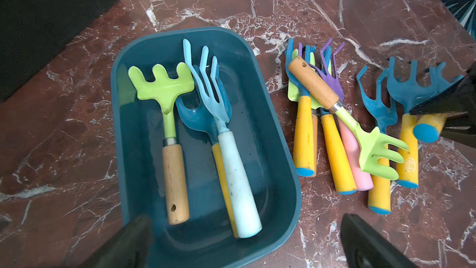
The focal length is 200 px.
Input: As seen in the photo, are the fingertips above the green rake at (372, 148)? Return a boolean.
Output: false
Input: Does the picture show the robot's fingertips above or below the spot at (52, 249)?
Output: above
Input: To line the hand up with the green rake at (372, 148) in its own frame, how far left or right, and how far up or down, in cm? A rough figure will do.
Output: 17cm to the right, then 8cm down
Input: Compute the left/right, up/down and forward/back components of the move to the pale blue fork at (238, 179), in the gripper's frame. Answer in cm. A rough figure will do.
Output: 1cm to the left, then 7cm down, then 9cm forward
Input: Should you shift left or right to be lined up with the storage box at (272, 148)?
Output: right
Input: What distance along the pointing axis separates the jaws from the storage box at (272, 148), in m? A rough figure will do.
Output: 0.14m
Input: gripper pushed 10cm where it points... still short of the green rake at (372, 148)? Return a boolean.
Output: true
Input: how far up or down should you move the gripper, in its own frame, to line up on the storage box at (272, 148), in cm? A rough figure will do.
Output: 6cm down
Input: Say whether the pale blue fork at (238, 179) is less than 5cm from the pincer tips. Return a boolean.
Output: false
